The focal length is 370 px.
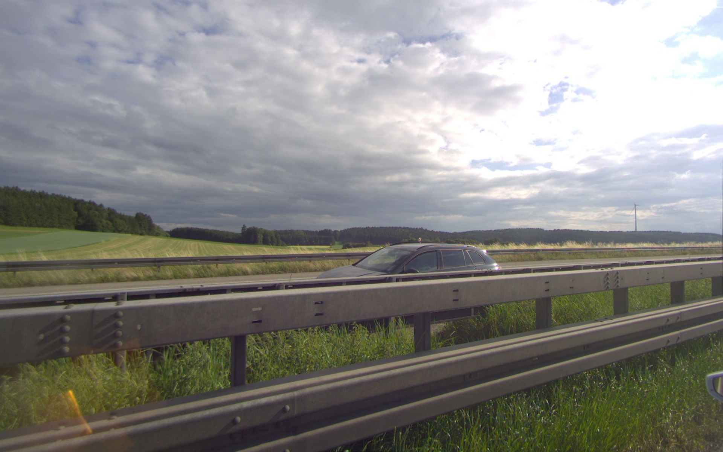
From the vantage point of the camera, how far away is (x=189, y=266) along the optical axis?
14.1 metres

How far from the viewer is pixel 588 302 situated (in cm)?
472

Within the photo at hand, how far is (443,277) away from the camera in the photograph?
526 centimetres

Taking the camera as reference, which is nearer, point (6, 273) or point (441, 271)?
point (441, 271)

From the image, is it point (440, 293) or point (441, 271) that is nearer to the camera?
point (441, 271)

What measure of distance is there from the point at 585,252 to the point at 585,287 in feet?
92.1

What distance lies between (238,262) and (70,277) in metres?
5.41

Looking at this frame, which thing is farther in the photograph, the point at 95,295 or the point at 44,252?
the point at 44,252

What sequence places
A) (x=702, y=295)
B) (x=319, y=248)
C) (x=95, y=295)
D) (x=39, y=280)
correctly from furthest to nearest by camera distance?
(x=319, y=248), (x=39, y=280), (x=95, y=295), (x=702, y=295)

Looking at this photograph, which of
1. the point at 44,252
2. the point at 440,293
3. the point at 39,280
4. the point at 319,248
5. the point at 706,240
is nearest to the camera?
the point at 440,293

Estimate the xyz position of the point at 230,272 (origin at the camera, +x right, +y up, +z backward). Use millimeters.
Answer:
(-5267, -1649, -14624)

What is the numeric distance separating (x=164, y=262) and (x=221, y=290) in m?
5.22

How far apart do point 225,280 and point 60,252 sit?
6.38 m

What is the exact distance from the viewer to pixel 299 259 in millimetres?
16628

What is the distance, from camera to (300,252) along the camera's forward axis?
16.4 m

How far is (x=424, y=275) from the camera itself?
5.08m

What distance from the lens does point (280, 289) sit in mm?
10167

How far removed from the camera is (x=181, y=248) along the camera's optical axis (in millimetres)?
14766

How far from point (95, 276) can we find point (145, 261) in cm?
154

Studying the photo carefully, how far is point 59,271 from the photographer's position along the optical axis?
39.9 feet

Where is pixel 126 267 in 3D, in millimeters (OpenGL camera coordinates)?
(-8313, -1299, -12977)

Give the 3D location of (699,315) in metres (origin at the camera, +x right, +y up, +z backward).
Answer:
(3.76, -0.94, -4.17)

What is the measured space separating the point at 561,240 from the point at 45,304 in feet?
96.9
